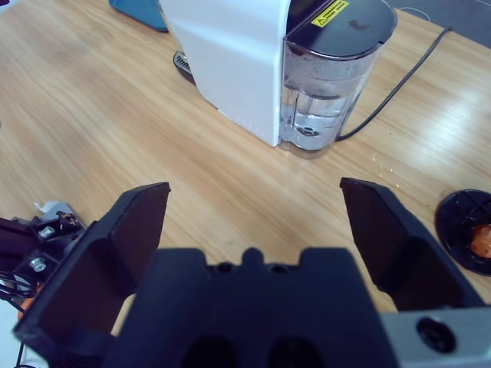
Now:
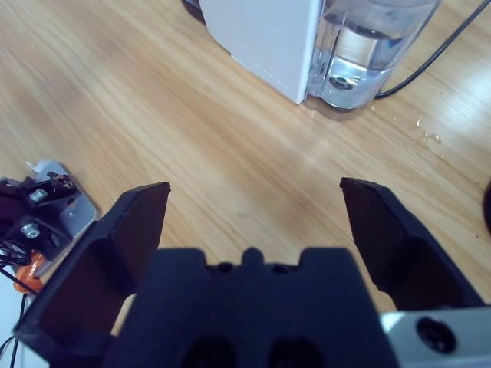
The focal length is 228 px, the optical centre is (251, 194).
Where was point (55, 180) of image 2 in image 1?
[63, 218]
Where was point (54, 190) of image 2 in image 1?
[60, 227]
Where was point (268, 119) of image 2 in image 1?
[250, 159]
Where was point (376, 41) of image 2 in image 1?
[325, 102]
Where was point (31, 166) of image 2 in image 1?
[39, 207]
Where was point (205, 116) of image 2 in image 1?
[196, 158]
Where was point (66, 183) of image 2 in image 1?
[72, 221]
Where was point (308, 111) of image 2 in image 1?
[282, 152]
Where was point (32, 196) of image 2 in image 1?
[41, 233]
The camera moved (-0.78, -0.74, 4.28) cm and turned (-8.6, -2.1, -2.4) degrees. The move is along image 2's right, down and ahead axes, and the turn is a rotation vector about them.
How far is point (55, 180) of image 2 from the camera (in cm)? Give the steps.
Same point in image 1: (63, 218)
Lens distortion: small
Corrected for the turn = (63, 218) rotated by (8.6, 2.1, 2.4) degrees = (77, 176)
Disparity in x = 77 - 55 = 22 px
Pixels from centre = 77 - 251 = -174 px
Depth = (focal length * move right - pixels from centre * move ahead) / disparity = (228 * (-0.78) - (-174) * 4.28) / 22 = (-177.84 - (-744.72)) / 22 = 566.88 / 22 = 25.8 cm
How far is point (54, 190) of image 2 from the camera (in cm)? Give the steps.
Same point in image 1: (60, 227)
Lens distortion: small
Corrected for the turn = (60, 227) rotated by (8.6, 2.1, 2.4) degrees = (75, 185)
Disparity in x = 75 - 54 = 21 px
Pixels from centre = 75 - 251 = -176 px
Depth = (focal length * move right - pixels from centre * move ahead) / disparity = (228 * (-0.78) - (-176) * 4.28) / 21 = (-177.84 - (-753.28)) / 21 = 575.44 / 21 = 27.4 cm
